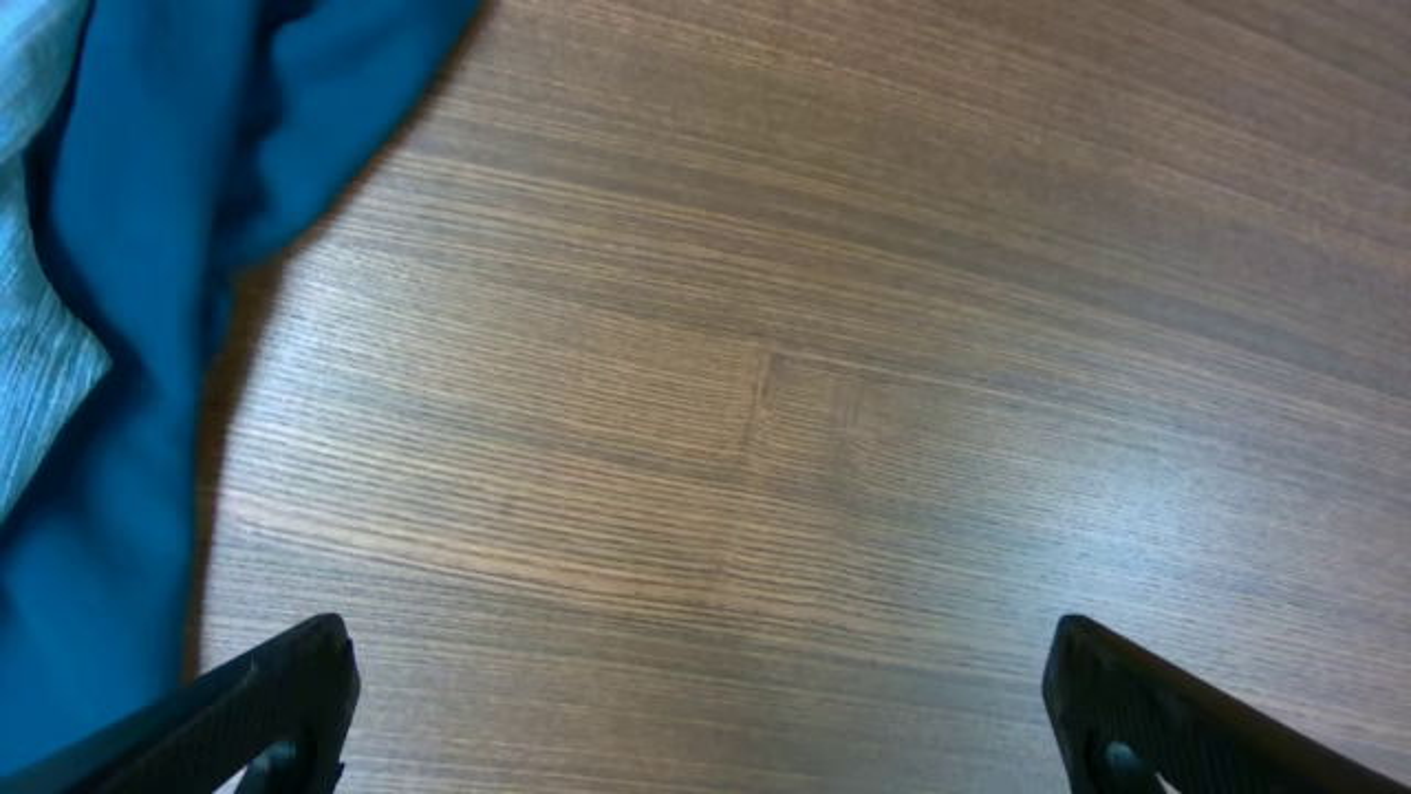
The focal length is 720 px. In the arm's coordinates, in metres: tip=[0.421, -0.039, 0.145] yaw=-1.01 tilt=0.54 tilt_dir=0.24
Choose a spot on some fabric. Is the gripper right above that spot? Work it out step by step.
Fabric: pixel (51, 351)
Where the gripper would land: (620, 516)
Offset right in the picture ~ -0.150 m
Offset up in the picture ~ 0.048 m
Picture right, in the arm's axes = (cos(yaw), sin(yaw)) = (cos(-1.01), sin(-1.01)) = (0.532, -0.847)
Picture up, in the arm's axes = (-sin(yaw), cos(yaw)) = (0.847, 0.532)
Move = offset right * picture right + offset up * picture up = -0.150 * (0.532, -0.847) + 0.048 * (0.847, 0.532) = (-0.039, 0.153) m
New position = tip + move = (0.421, -0.039) + (-0.039, 0.153) = (0.382, 0.114) m
Distance to move = sqrt((-0.039)**2 + 0.153**2) = 0.158 m
Lined up (within 0.02 m)? 0.158 >= 0.02, so no
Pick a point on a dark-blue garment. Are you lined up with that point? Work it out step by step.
Dark-blue garment: pixel (237, 102)
Where the gripper would land: (620, 516)
Offset right in the picture ~ -0.115 m
Offset up in the picture ~ 0.123 m
Picture right, in the arm's axes = (cos(yaw), sin(yaw)) = (cos(-1.01), sin(-1.01)) = (0.532, -0.847)
Picture up, in the arm's axes = (-sin(yaw), cos(yaw)) = (0.847, 0.532)
Move = offset right * picture right + offset up * picture up = -0.115 * (0.532, -0.847) + 0.123 * (0.847, 0.532) = (0.043, 0.163) m
New position = tip + move = (0.421, -0.039) + (0.043, 0.163) = (0.464, 0.124) m
Distance to move = sqrt(0.043**2 + 0.163**2) = 0.169 m
Lined up (within 0.02 m)? 0.169 >= 0.02, so no
